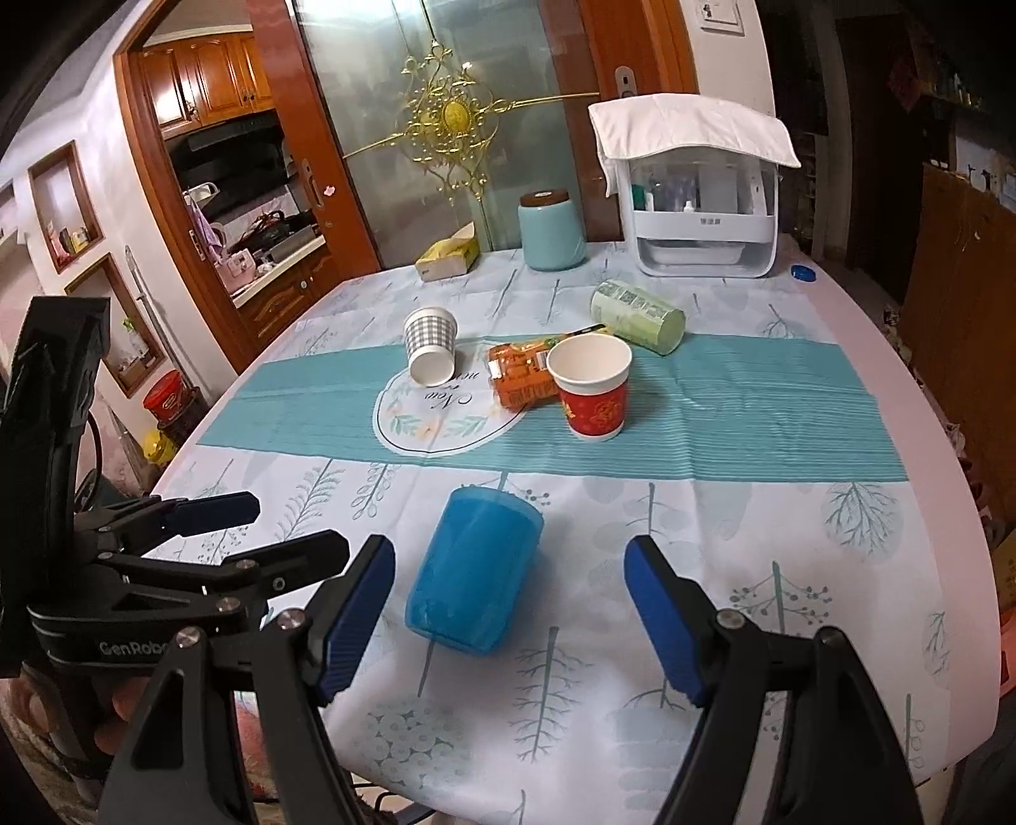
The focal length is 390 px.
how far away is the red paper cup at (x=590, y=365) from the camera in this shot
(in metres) 0.310 metres
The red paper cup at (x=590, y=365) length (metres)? 0.092 metres
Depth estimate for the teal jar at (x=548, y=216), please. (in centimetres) 56.0 centimetres
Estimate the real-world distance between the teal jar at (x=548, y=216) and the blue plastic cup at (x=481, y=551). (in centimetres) 55.0 centimetres
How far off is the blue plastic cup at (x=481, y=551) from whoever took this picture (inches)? 9.0 inches
